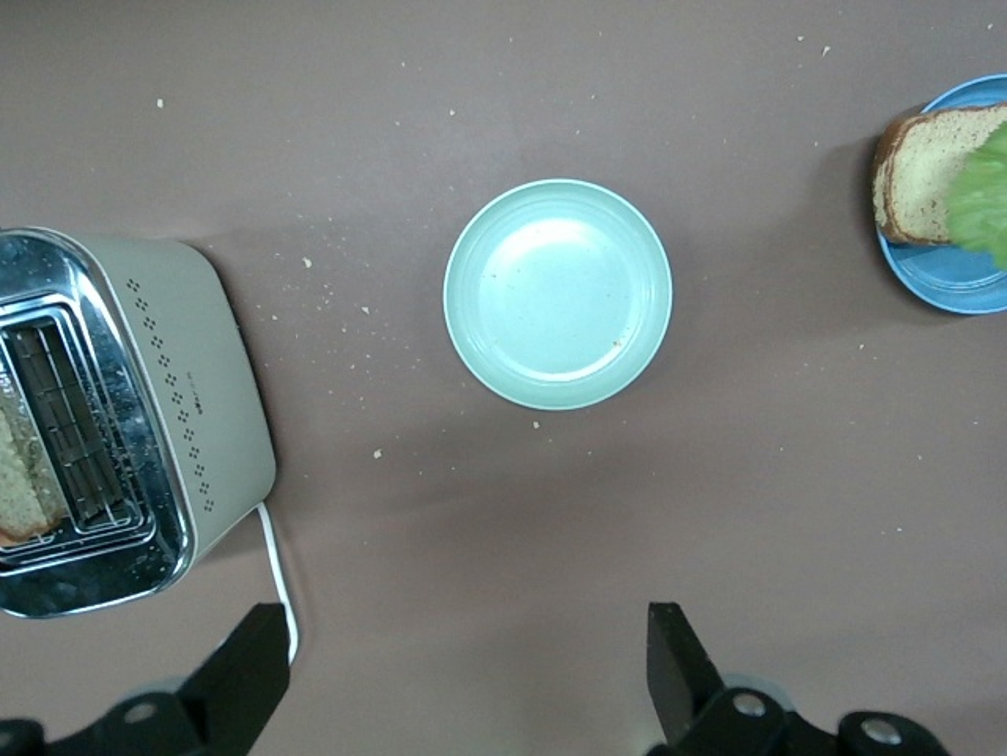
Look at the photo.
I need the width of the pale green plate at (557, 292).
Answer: 20.1 centimeters
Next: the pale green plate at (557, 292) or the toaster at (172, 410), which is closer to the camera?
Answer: the toaster
